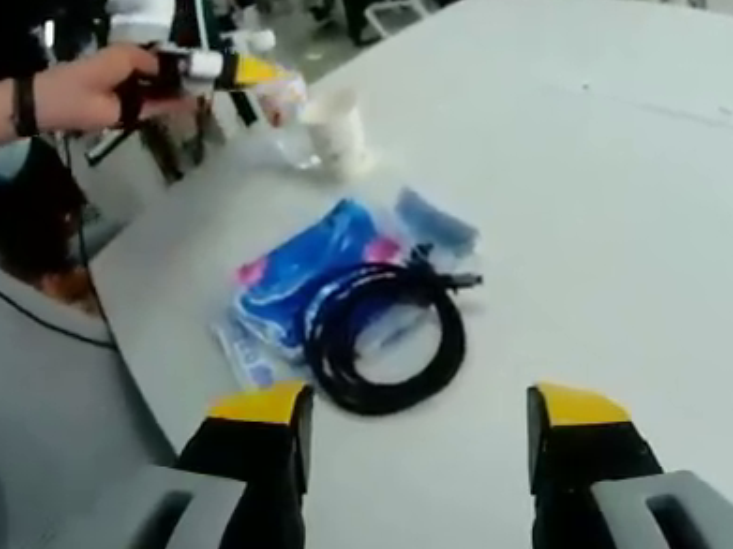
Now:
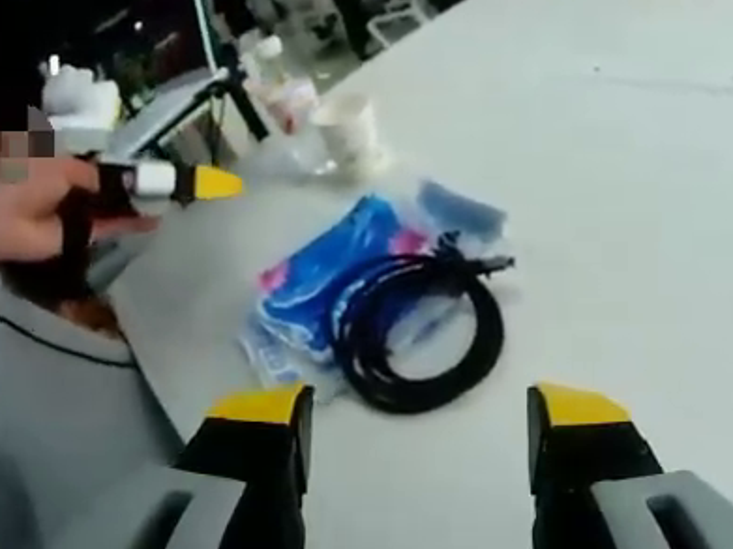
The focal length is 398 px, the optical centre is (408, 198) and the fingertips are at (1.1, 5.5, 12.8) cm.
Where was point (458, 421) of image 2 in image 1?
[422, 425]
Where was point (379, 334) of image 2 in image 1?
[349, 337]
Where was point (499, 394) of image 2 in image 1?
[458, 402]
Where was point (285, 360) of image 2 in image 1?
[259, 355]
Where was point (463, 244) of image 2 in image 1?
[435, 258]
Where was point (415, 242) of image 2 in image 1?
[389, 251]
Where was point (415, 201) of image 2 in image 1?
[392, 210]
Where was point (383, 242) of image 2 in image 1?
[359, 249]
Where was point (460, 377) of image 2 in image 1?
[423, 384]
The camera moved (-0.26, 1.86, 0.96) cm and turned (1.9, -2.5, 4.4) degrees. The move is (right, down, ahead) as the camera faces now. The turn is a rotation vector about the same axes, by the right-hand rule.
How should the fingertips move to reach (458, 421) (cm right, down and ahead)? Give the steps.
In image 1: (422, 425)
Lens distortion: too large to triangulate
Estimated depth ≈ 19.9 cm
Right of the camera ≈ 2.9 cm
Down from the camera ≈ 12.7 cm
Offset = (right, down, depth) - fingertips = (2.9, 12.7, 19.9) - (1.1, 5.5, 12.8) = (1.8, 7.2, 7.1) cm
Would the fingertips close on that exact spot? no
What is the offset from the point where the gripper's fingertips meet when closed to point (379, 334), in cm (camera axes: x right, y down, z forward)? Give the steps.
In image 1: (349, 337)
Lens distortion: too large to triangulate
Estimated depth ≈ 24.6 cm
Right of the camera ≈ -1.9 cm
Down from the camera ≈ 8.8 cm
Offset = (right, down, depth) - fingertips = (-1.9, 8.8, 24.6) - (1.1, 5.5, 12.8) = (-3.0, 3.3, 11.8) cm
Would the fingertips close on that exact spot? no
